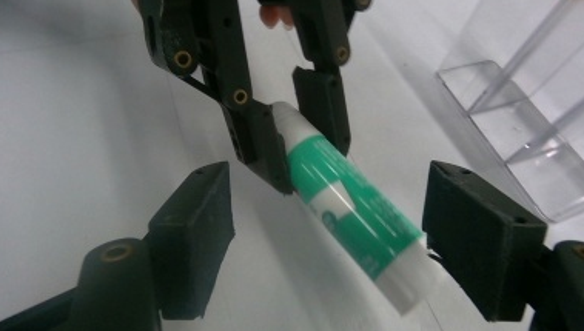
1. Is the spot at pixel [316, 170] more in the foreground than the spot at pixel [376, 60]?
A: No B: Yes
B
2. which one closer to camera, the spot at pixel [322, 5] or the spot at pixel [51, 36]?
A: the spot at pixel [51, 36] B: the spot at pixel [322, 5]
B
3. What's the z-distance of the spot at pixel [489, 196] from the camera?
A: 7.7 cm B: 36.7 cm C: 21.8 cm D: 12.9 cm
A
